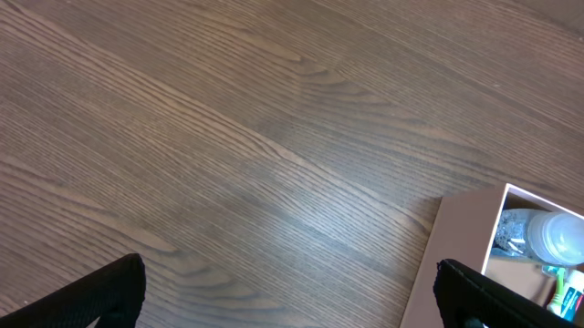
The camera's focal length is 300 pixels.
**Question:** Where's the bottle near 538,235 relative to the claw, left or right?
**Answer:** right

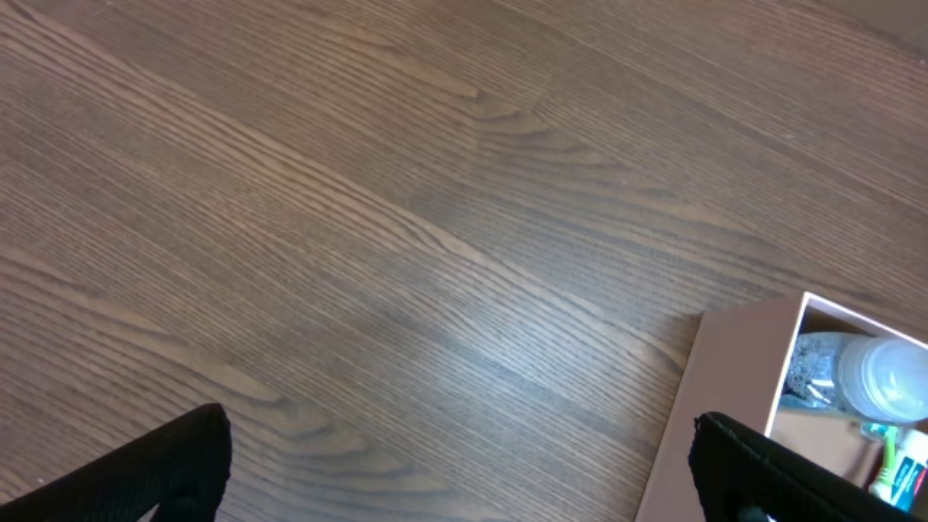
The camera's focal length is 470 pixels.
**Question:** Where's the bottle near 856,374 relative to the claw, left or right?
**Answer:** right

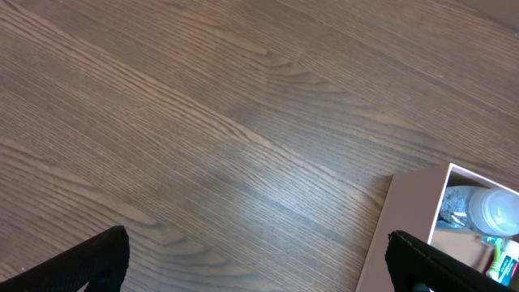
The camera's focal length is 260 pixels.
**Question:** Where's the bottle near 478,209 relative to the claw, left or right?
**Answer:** right

